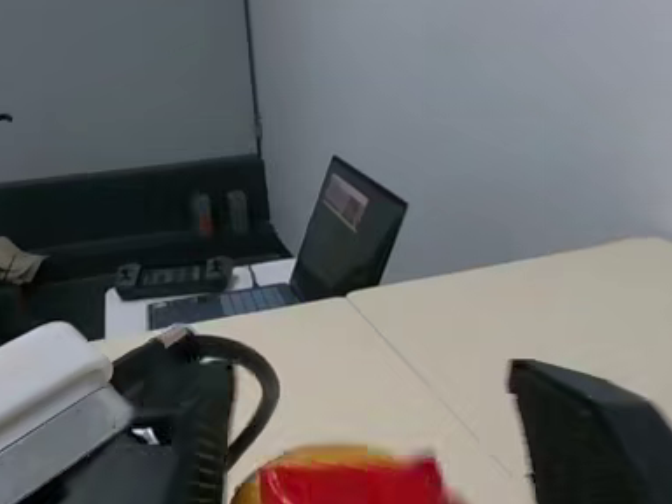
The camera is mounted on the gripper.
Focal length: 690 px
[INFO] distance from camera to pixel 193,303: 104.4 centimeters
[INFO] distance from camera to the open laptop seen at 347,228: 96.2 centimeters
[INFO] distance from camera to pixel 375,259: 89.6 centimeters
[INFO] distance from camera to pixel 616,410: 7.8 centimeters
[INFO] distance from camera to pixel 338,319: 68.8 centimeters
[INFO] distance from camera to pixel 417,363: 59.1 centimeters
